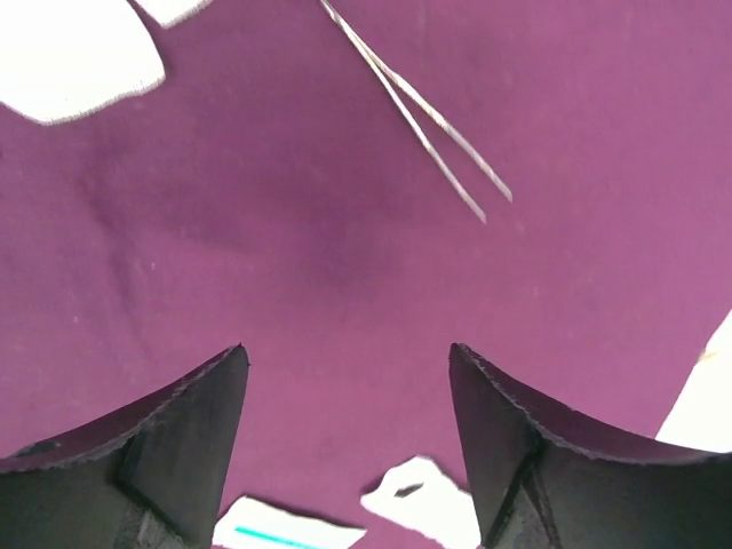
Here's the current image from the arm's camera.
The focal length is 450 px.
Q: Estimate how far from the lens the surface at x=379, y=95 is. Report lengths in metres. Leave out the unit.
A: 0.155
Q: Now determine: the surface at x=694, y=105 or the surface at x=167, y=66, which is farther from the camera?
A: surface at x=694, y=105
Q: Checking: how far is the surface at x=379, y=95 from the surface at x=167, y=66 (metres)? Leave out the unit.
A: 0.070
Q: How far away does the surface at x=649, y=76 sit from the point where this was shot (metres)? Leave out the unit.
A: 0.165
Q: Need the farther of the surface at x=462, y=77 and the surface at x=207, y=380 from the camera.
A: surface at x=462, y=77
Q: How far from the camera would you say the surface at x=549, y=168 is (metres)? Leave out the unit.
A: 0.179
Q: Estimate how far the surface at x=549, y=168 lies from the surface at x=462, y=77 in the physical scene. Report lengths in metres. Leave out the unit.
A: 0.053
